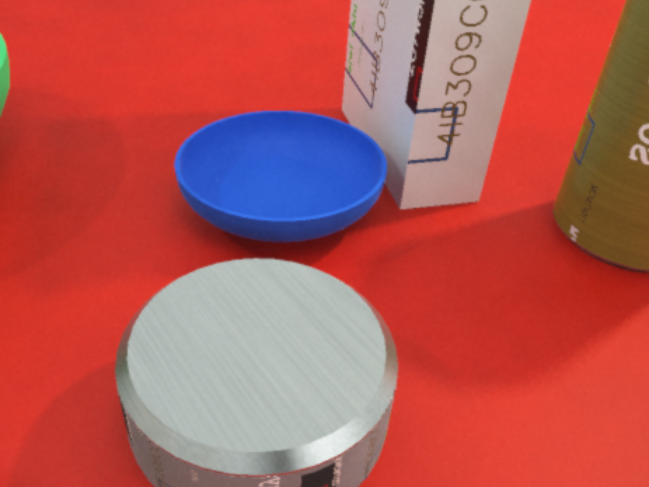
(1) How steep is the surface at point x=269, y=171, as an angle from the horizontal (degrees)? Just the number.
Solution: 0
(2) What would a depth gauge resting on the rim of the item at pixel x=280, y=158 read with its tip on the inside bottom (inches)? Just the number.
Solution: 0.8
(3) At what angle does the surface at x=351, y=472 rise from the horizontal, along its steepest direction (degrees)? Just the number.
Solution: 90
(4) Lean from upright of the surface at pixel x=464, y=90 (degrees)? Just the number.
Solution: 0
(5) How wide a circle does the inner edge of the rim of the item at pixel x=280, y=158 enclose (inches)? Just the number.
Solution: 3.6
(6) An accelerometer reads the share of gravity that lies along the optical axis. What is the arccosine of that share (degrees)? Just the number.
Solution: 52
